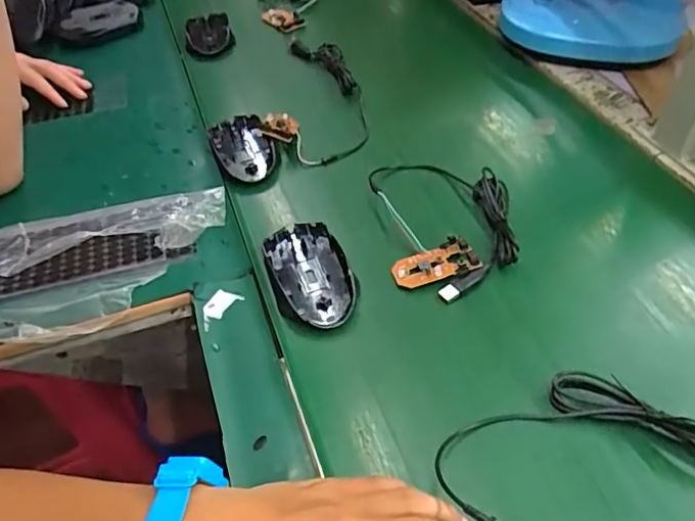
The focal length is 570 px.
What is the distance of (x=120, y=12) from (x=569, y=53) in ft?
1.988

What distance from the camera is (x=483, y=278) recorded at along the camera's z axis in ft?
1.509

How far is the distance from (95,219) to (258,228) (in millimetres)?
149

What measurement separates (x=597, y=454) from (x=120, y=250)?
397mm

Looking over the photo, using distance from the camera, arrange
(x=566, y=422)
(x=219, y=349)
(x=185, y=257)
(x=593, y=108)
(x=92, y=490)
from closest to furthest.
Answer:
(x=92, y=490) < (x=566, y=422) < (x=219, y=349) < (x=185, y=257) < (x=593, y=108)

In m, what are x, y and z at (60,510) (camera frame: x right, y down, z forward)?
(-0.164, 0.143, 0.321)

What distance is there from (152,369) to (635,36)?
660mm

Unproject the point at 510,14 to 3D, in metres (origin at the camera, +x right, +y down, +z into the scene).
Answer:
(0.203, -0.308, 0.717)

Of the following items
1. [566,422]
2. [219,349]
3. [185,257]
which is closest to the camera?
[566,422]

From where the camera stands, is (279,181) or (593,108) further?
(593,108)

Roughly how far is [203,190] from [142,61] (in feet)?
0.985

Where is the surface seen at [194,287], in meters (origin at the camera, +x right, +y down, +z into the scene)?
(-0.123, 0.022, 0.452)

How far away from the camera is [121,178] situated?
1.882 ft

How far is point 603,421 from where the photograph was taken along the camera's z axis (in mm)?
374

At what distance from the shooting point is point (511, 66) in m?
0.725

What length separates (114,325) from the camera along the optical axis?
45.5 cm

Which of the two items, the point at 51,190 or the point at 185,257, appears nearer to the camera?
the point at 185,257

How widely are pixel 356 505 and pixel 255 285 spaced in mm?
208

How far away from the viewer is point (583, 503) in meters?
0.343

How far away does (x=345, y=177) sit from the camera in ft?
1.855

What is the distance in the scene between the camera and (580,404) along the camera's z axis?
37.4 centimetres

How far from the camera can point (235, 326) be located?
43.5 centimetres
